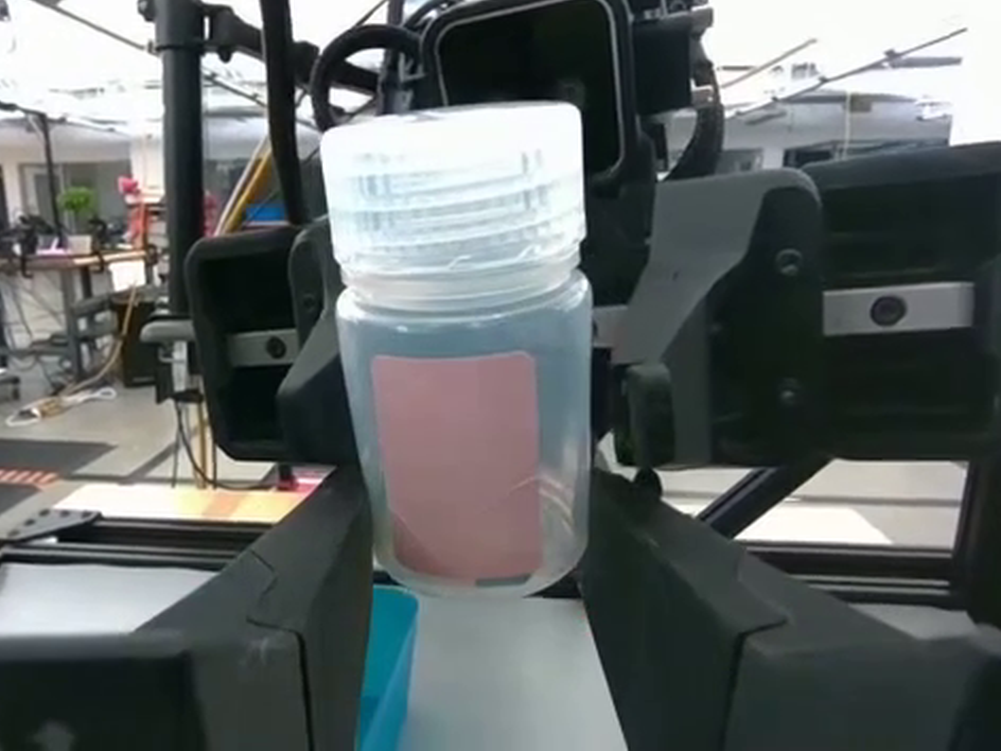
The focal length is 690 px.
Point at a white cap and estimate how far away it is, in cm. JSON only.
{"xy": [452, 181], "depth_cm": 7.8}
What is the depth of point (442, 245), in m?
0.080
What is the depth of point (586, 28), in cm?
16.2
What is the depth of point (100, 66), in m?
4.365
